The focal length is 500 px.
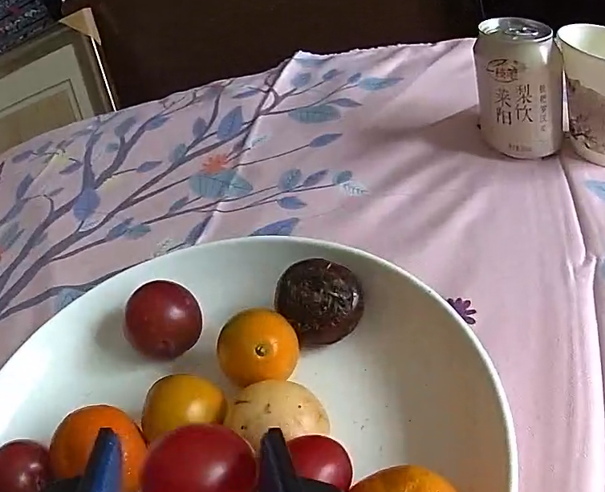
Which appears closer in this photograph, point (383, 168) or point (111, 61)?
point (383, 168)

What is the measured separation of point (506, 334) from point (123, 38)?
1.12 meters

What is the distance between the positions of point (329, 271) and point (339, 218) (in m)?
0.10

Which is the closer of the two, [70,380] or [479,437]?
[479,437]

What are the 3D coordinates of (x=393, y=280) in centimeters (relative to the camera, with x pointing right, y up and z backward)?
(4.2, -1.5, -22.7)

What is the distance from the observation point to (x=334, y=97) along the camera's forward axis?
452mm

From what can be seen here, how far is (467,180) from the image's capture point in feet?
1.07

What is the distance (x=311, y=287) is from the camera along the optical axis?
0.23 m

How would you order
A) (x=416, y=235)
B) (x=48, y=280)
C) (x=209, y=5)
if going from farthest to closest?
(x=209, y=5)
(x=48, y=280)
(x=416, y=235)

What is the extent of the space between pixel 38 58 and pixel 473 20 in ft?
3.35

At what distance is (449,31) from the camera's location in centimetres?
97.9

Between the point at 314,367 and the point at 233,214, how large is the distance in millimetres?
159

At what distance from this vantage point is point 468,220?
11.62 inches

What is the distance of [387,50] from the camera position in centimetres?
51.6

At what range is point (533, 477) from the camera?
0.17 meters

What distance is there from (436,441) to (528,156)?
0.23 metres

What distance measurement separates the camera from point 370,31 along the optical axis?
1.01 meters

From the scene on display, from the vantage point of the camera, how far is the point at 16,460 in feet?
0.57

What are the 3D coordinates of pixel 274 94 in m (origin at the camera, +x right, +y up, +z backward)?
(-0.023, 0.150, -0.476)

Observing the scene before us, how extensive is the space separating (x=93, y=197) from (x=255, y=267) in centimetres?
24.4

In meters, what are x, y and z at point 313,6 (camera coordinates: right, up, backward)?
(0.047, 0.524, -0.995)

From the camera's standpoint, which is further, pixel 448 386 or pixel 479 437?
pixel 448 386

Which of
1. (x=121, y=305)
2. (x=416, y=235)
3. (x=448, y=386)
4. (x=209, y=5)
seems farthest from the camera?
(x=209, y=5)
